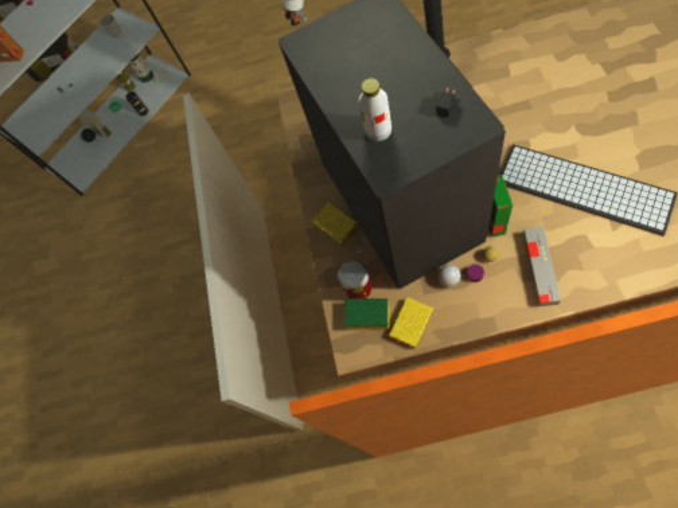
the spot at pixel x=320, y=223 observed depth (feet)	5.1
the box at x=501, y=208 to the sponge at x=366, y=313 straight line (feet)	1.4
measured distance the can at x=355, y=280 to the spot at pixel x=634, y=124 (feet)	3.0
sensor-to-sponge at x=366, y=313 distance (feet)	4.7
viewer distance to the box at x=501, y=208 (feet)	4.4
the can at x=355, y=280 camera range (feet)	4.6
